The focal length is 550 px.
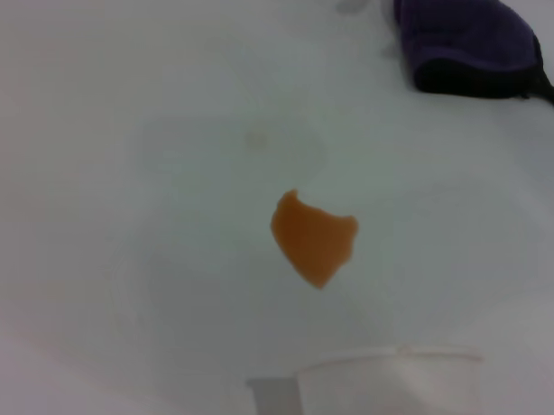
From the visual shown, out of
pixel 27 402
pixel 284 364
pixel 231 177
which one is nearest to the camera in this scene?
pixel 27 402

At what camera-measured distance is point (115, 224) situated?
0.266 meters

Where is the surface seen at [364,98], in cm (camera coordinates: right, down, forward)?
(5.5, -6.9, 35.1)

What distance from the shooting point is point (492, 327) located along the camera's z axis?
0.910 ft

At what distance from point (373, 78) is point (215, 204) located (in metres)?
0.150

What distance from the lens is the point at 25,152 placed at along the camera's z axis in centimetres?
27.8

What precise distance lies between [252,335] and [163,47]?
0.190 metres

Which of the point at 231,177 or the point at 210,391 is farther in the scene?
the point at 231,177

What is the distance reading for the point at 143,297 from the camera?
0.249m

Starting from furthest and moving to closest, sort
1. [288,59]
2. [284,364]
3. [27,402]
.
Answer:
[288,59]
[284,364]
[27,402]

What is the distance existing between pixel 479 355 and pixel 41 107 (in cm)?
25.7

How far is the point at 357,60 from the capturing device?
370 millimetres

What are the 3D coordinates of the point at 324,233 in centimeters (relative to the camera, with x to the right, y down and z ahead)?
(2.5, 1.4, 28.8)

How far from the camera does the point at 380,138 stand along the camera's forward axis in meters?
0.334

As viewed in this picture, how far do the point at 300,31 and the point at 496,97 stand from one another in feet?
0.456

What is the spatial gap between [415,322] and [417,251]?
0.041m

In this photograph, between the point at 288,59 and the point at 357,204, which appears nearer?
the point at 357,204

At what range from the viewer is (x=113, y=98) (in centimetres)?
30.9

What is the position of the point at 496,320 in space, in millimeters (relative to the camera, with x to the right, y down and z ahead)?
(110, 57, 280)

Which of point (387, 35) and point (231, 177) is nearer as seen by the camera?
point (231, 177)

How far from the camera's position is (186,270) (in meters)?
0.260

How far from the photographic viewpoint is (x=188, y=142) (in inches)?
11.93

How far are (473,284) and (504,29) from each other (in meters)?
0.187
